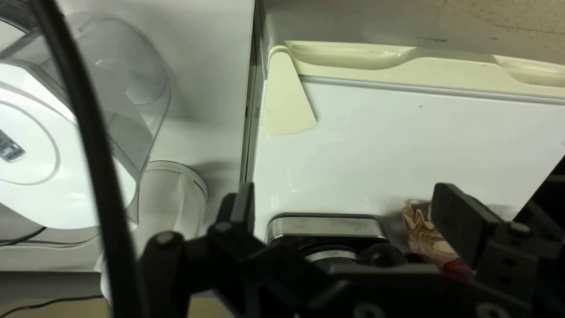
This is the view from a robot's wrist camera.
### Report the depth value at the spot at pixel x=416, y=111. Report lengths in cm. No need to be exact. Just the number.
45

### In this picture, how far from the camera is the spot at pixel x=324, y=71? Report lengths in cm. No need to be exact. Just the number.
40

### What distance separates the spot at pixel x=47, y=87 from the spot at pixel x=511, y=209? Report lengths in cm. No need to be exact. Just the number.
70

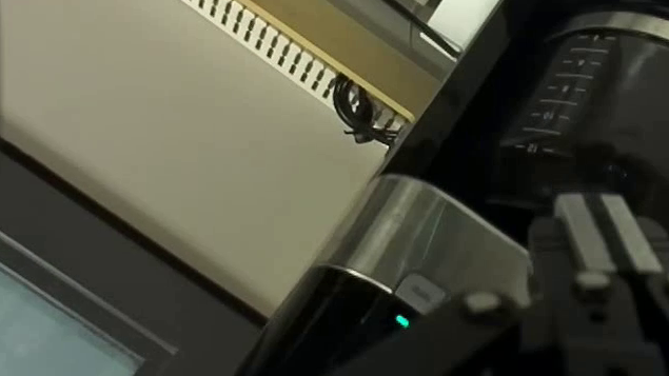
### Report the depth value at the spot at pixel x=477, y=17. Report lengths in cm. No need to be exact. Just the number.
57

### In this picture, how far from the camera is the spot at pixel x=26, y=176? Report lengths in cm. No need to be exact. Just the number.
67

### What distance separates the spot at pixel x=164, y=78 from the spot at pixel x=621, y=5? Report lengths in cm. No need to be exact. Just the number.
48

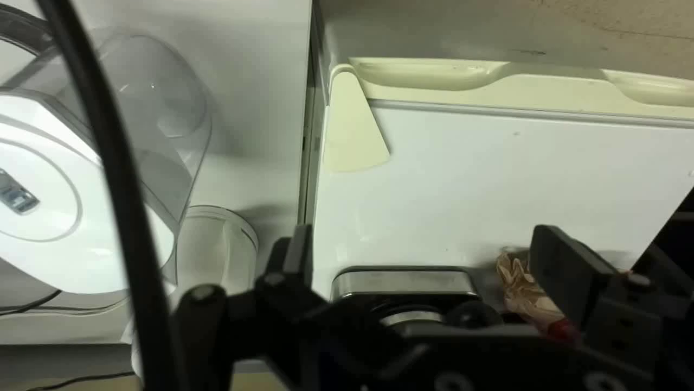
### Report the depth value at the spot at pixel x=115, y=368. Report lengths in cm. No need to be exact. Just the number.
80

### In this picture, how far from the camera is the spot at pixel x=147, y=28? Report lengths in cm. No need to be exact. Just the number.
47

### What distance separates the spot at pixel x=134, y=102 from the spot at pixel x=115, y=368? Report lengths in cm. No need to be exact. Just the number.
63

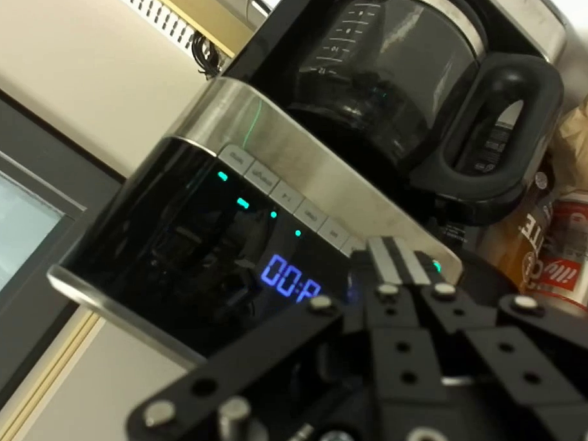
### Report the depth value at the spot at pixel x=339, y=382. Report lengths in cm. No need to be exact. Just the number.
12

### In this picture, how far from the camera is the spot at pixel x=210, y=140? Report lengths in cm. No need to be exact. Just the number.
24

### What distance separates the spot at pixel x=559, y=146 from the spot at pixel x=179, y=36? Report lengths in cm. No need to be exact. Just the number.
51

